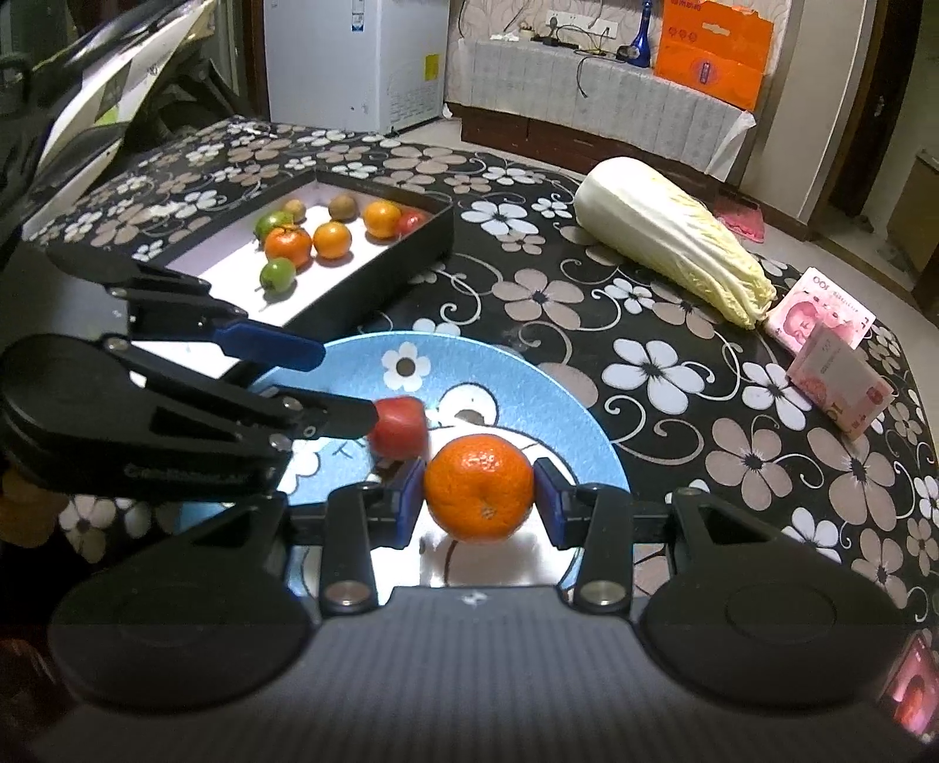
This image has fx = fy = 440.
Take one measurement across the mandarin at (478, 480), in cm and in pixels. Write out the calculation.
Actual size: about 3.6 cm
Edge pixels: (478, 434), (478, 542)
Apparent size = 542 - 434 = 108 px
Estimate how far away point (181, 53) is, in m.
0.818
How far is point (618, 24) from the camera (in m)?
1.467
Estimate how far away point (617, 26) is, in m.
1.475
